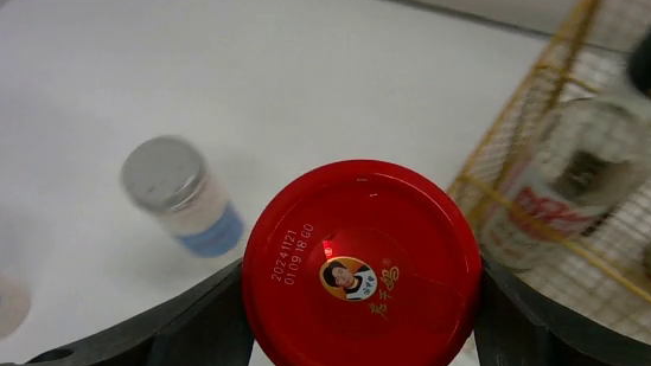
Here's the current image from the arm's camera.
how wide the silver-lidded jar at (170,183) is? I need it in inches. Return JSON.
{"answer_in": 2.0}
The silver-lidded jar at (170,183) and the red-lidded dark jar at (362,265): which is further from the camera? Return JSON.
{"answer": "silver-lidded jar"}
